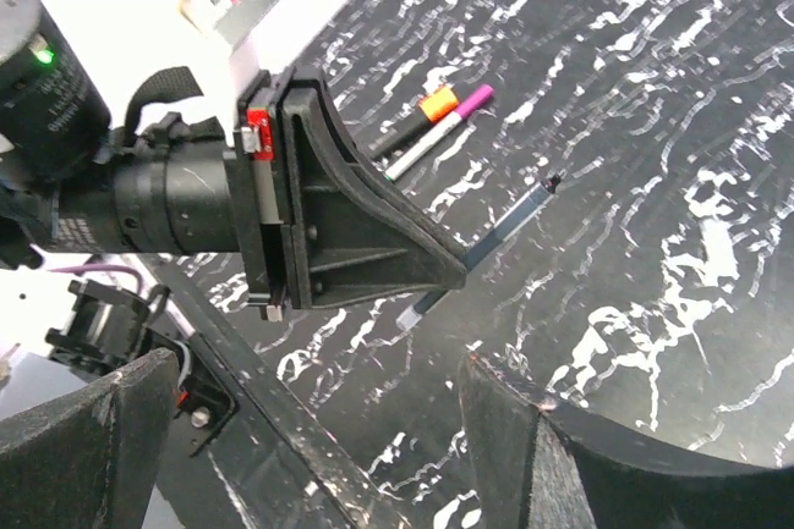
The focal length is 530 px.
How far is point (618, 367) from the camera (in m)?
0.362
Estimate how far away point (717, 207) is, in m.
0.379
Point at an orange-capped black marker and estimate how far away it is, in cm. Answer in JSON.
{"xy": [441, 100], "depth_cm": 54.7}
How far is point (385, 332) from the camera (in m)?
0.466
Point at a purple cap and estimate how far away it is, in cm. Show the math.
Location: (481, 97)
Edges: (458, 114), (491, 87)
Apparent span = √((491 - 458)² + (114 - 87)²) = 43 px
Physical span ≈ 4.3 cm
Depth = focal length × physical span / apparent span = 530 × 4.3 / 43 = 53.0 cm
